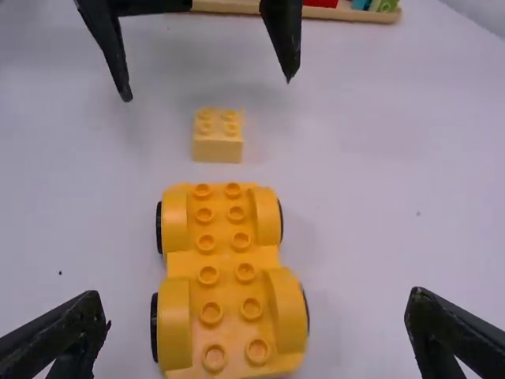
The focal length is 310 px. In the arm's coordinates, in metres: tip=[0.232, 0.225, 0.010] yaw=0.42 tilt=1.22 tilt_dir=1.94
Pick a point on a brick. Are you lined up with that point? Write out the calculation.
Brick: at (218, 135)
Spot straight below the gripper: (245, 339)
Offset right in the picture ≈ -0.020 m
Offset up in the picture ≈ 0.124 m
Picture right, in the arm's axes = (cos(yaw), sin(yaw)) = (cos(0.42), sin(0.42)) = (0.913, 0.408)
Picture up, in the arm's axes = (-sin(yaw), cos(yaw)) = (-0.408, 0.913)
Move = offset right × picture right + offset up × picture up = -0.020 × (0.913, 0.408) + 0.124 × (-0.408, 0.913) = (-0.069, 0.105) m
Goal = tip + move = (0.232, 0.225) + (-0.069, 0.105) = (0.163, 0.330) m
Distance to move = √((-0.069)² + 0.105²) = 0.126 m
Lined up (within 0.02 m)? 0.126 ≥ 0.02, so no
